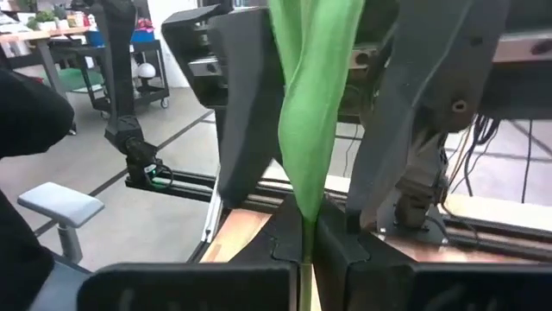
[INFO] depth order the spot at pixel 317,248 vs the spot at pixel 450,249 - farther: The spot at pixel 450,249
[INFO] the leaves at 315,104 distance from lens: 83 millimetres
[INFO] viewer distance to the spot at pixel 339,211: 89 millimetres
